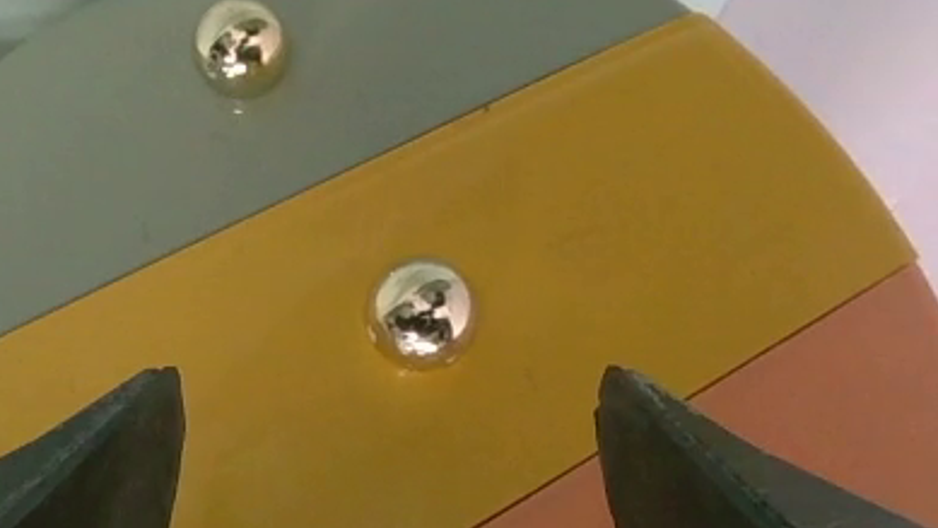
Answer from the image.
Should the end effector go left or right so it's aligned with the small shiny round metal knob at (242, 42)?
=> left
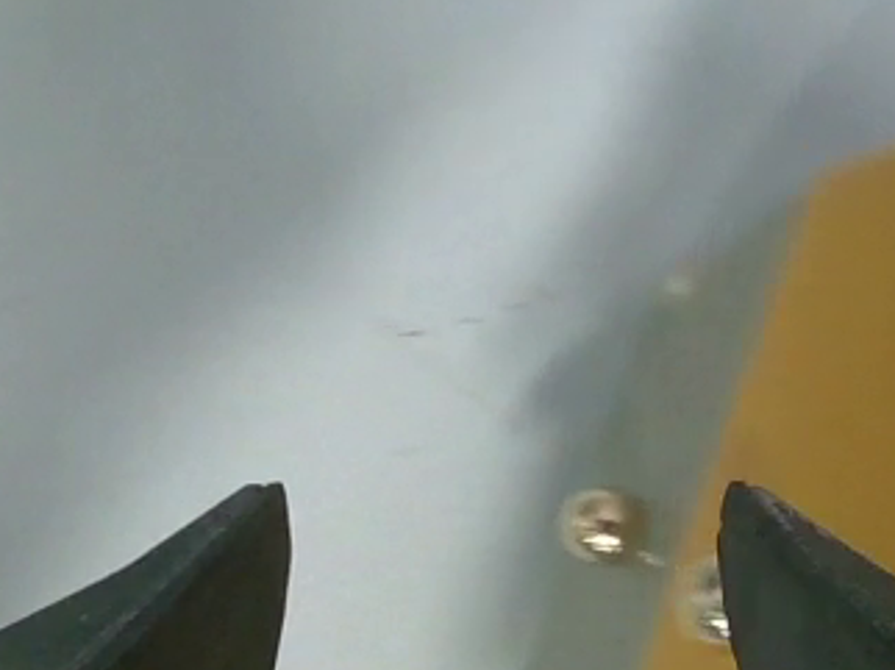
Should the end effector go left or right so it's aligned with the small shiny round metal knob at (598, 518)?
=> right
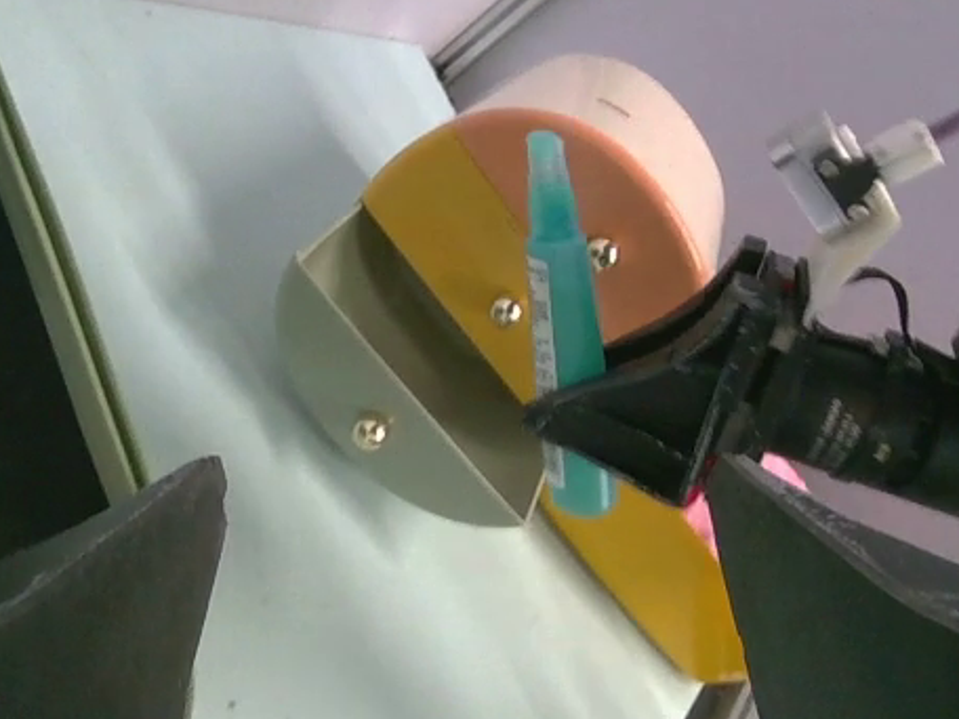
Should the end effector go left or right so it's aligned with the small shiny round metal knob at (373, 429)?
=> left
